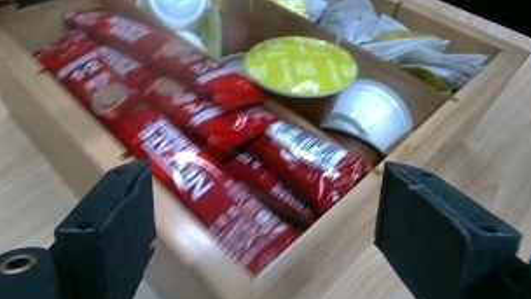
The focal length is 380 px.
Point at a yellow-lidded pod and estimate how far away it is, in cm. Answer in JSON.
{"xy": [301, 65], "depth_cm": 17.6}
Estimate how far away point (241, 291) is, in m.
0.11
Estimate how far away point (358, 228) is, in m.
0.14
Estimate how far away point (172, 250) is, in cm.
12.4
